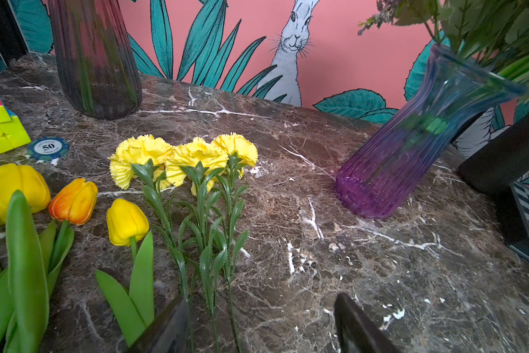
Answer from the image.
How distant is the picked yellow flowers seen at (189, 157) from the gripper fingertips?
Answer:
Approximately 19.5cm.
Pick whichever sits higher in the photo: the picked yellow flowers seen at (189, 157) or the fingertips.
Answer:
The picked yellow flowers seen at (189, 157).
